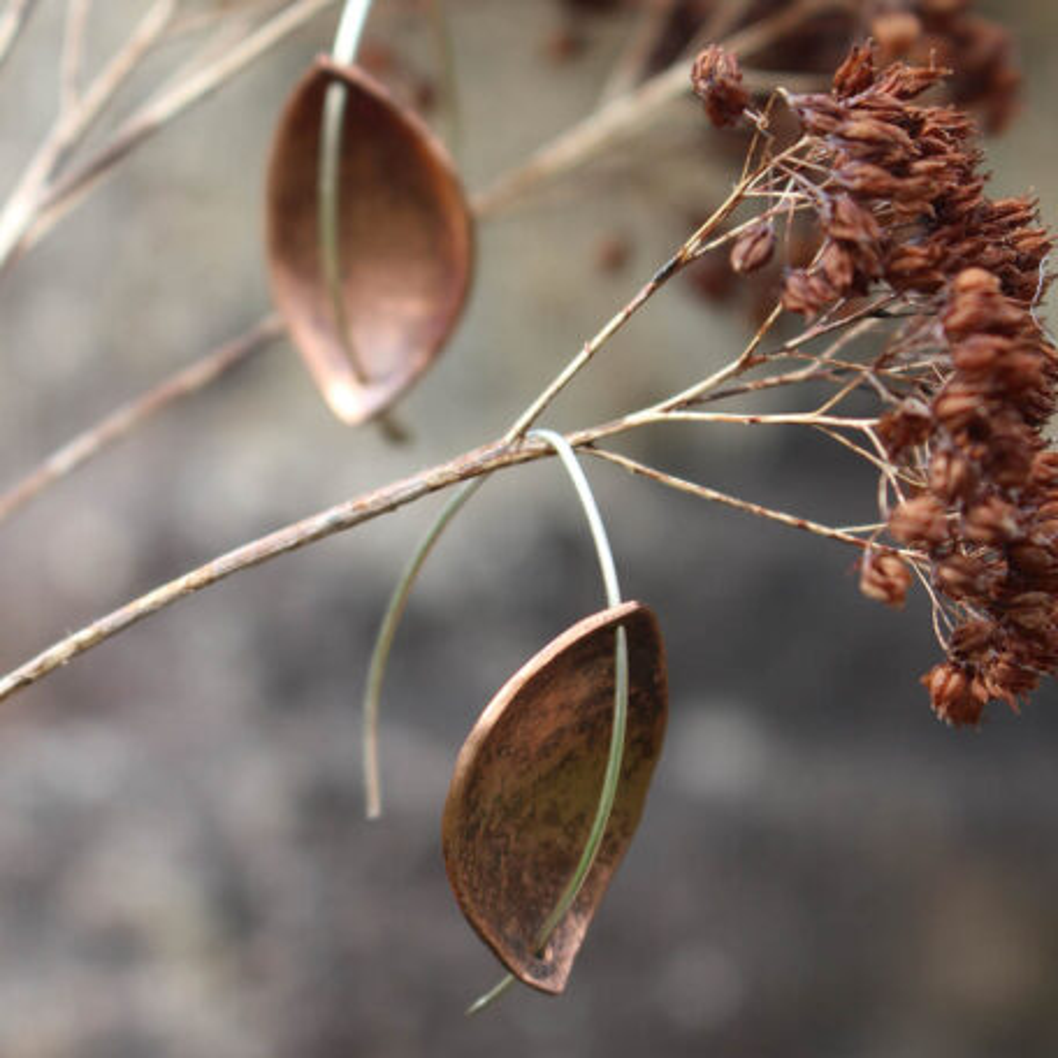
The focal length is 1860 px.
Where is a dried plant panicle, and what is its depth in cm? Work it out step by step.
Position in the image: (938, 363)
Opposite edges: (864, 47), (1012, 706)
Size in the image = √((1012 − 864)² + (706 − 47)²) = 675 px
Physical size ≈ 4.2 cm
Depth = focal length × physical size / size in the image = 1860 × 4.2 / 675 = 11.6 cm
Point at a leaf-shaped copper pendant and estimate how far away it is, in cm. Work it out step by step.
Position in the image: (551, 790)
Opposite edges: (499, 957), (625, 604)
Size in the image = √((625 − 499)² + (957 − 604)²) = 375 px
Physical size ≈ 2.5 cm
Depth = focal length × physical size / size in the image = 1860 × 2.5 / 375 = 12.4 cm
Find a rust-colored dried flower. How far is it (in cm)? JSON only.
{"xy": [720, 87], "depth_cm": 12.1}
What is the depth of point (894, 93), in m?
0.118
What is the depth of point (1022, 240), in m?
0.118
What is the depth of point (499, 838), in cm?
12.5
